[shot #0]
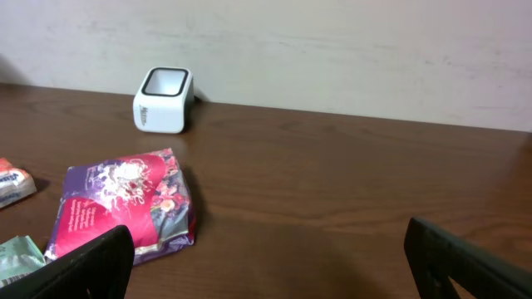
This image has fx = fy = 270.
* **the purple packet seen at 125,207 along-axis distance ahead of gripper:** 13 cm
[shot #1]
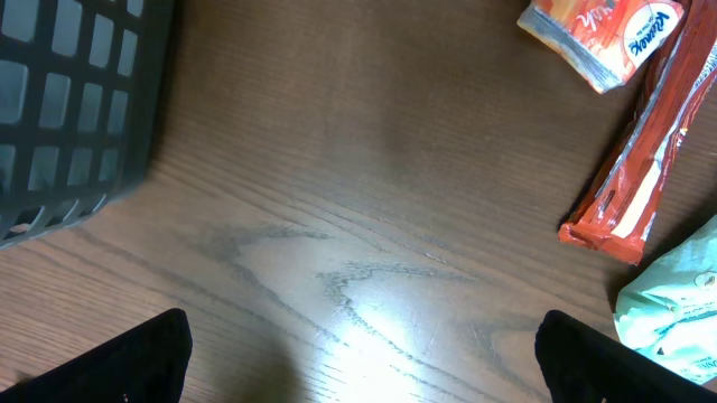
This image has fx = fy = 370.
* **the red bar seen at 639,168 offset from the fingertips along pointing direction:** 14 cm
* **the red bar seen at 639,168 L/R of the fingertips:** right
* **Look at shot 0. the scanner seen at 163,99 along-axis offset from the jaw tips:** 38 cm
